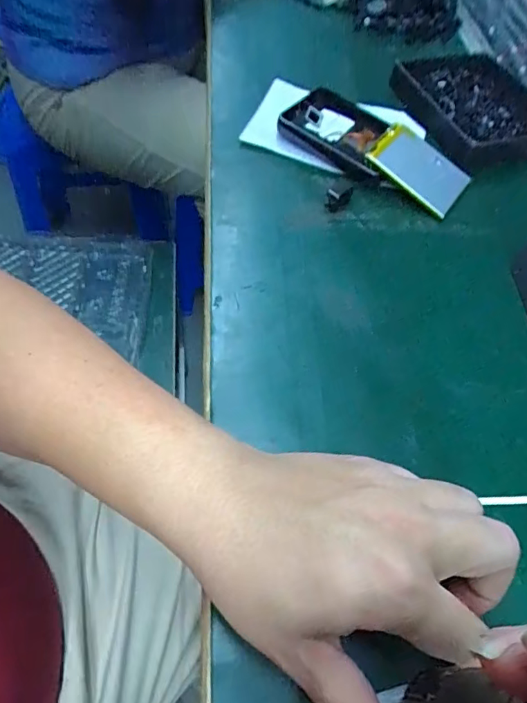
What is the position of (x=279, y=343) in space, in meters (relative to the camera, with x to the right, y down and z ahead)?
(0.011, -0.005, 0.303)

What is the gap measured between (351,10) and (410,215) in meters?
0.385

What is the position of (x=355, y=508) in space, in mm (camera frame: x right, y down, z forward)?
(38, 65, 193)

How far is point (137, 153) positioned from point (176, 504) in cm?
72.6

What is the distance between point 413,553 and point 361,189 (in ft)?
0.961

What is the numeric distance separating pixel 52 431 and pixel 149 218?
3.793ft

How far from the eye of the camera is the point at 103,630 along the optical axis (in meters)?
0.368

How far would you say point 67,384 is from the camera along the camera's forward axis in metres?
0.221

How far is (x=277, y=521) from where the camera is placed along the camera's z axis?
18.8 centimetres

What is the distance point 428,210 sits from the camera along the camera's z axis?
1.240 feet

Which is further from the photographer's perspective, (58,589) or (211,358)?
(58,589)

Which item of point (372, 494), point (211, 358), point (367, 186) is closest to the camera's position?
point (372, 494)

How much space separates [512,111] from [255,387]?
39.5 centimetres

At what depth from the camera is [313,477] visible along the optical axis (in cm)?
20.8

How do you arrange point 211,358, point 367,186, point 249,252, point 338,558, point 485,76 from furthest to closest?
point 485,76 → point 367,186 → point 249,252 → point 211,358 → point 338,558

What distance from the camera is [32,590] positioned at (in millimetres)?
313

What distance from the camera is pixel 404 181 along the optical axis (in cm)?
38.7

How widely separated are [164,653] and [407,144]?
478 millimetres

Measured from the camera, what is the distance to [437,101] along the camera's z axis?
451mm

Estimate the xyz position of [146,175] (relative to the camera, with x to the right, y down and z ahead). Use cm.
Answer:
(-20.1, -30.2, 79.9)

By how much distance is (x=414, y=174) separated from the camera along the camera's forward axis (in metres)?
0.388

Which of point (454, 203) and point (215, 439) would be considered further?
point (454, 203)
